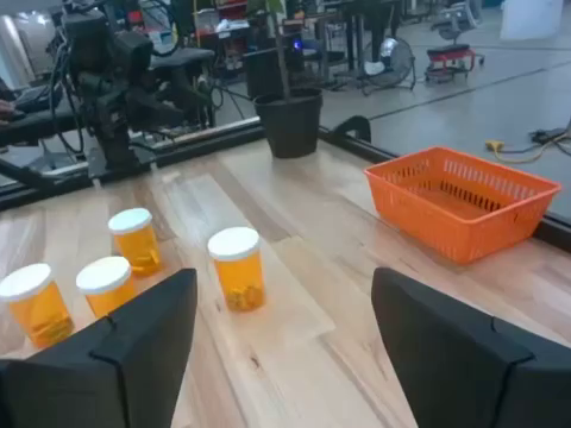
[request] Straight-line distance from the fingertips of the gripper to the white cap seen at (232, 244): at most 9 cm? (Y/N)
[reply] N
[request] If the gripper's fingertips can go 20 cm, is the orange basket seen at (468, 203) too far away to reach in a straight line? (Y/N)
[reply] Y
